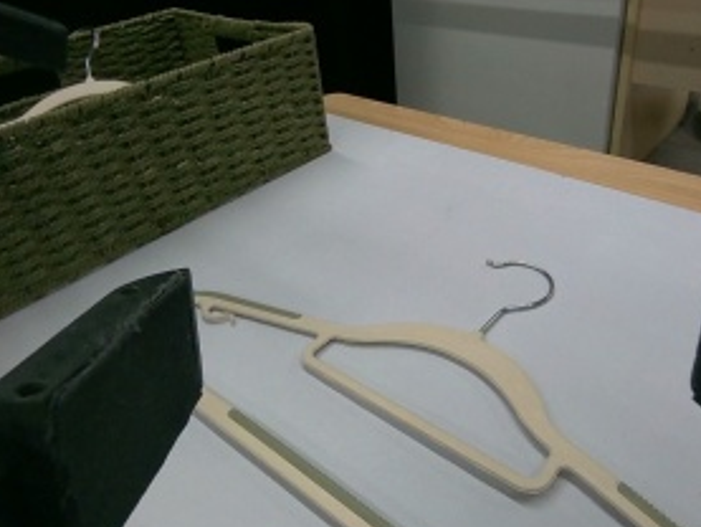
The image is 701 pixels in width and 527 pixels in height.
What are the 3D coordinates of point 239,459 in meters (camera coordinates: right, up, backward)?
(-0.054, -0.097, -0.277)

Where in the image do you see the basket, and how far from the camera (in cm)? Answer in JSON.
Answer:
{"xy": [89, 191], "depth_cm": 41.4}

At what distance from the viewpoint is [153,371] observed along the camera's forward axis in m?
0.080

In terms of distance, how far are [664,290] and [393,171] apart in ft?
0.847

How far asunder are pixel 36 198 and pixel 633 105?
4.877 feet

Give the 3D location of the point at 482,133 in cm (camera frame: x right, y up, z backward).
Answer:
(14.5, 14.3, -59.3)

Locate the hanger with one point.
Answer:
[406, 333]

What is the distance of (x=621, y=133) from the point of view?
144.3cm

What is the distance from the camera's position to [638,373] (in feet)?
0.914

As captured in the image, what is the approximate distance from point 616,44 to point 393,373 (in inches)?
53.34

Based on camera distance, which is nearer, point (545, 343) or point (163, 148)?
point (545, 343)

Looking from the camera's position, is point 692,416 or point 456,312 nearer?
point 692,416

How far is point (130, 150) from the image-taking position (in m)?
0.425

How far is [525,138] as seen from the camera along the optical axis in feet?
1.872

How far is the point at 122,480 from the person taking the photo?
0.072 meters

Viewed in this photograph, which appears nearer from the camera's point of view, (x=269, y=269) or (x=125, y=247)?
(x=269, y=269)

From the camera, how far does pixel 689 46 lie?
122.8 centimetres

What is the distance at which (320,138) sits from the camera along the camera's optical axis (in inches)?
21.44

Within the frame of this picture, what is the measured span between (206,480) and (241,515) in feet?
0.093
